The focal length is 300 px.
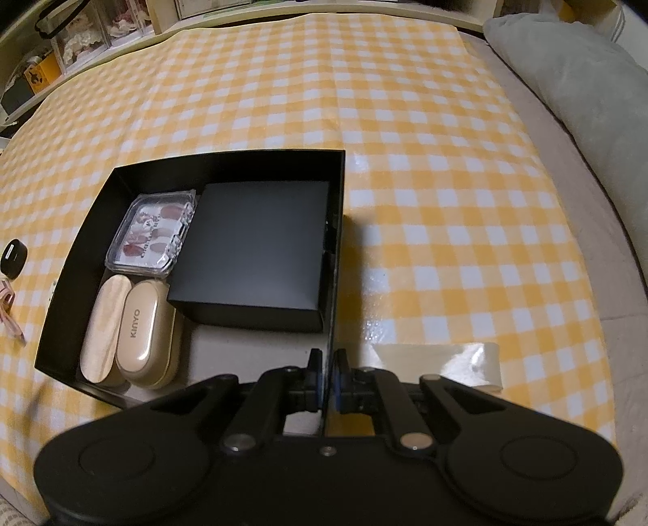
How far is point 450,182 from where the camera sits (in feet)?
0.829

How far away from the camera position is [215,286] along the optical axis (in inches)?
6.73

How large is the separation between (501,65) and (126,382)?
0.673m

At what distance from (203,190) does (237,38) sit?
14.92 inches

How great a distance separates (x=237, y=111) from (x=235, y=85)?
67 millimetres

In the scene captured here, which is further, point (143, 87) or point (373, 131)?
point (143, 87)

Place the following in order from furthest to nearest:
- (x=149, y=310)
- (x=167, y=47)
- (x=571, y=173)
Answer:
(x=167, y=47) > (x=571, y=173) > (x=149, y=310)

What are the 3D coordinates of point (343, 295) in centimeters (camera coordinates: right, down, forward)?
(1.0, 1.0, 21.2)

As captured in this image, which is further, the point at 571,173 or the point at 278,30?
the point at 278,30

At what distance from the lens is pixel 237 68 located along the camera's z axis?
0.336 metres

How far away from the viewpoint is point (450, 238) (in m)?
0.231

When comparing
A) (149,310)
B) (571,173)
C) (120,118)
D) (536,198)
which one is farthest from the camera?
(120,118)

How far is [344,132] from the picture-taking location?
277 millimetres

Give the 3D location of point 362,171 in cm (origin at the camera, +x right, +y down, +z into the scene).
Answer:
(3.0, -9.8, 25.7)

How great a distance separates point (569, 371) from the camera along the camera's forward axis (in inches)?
7.13

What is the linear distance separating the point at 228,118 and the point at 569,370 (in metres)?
0.422

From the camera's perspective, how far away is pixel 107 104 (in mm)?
323

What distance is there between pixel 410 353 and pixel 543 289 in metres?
0.138

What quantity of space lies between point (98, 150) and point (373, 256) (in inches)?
15.02

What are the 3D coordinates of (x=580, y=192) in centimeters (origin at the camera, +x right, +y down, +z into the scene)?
(31.0, -10.8, 26.5)

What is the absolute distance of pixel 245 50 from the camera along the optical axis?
35.4cm

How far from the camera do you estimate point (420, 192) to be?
0.248m

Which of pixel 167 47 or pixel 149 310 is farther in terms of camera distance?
pixel 167 47
